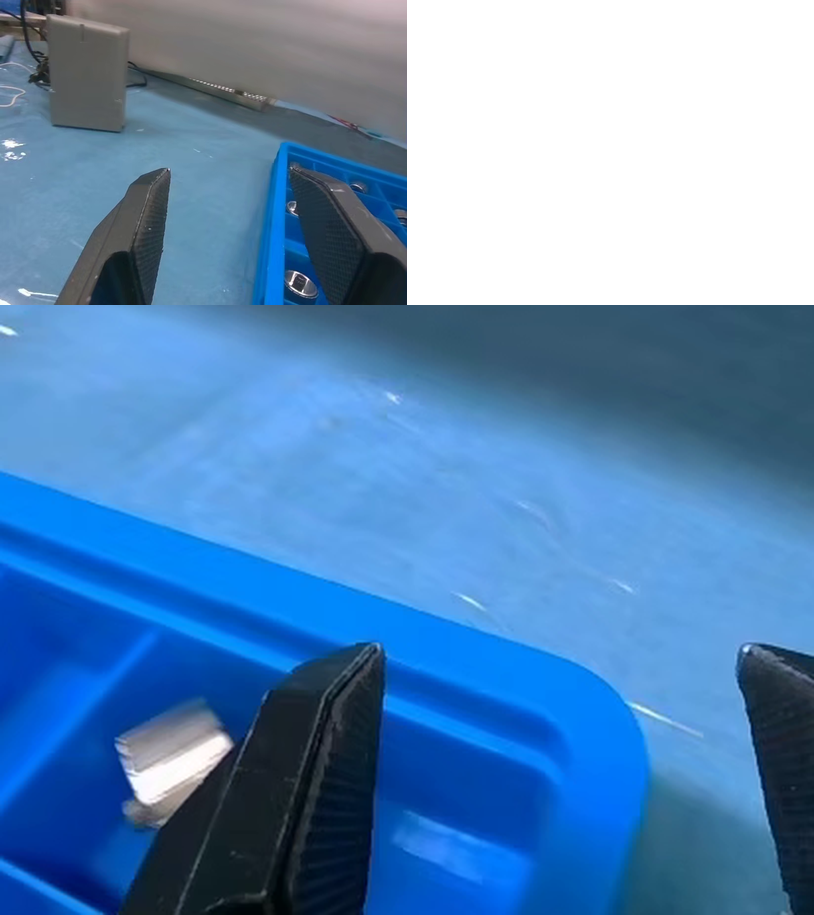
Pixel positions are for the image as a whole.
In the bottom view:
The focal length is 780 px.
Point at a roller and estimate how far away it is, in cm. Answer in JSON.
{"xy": [171, 753], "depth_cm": 15.6}
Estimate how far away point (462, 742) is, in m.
0.139
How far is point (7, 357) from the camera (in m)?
0.317
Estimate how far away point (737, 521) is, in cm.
23.5
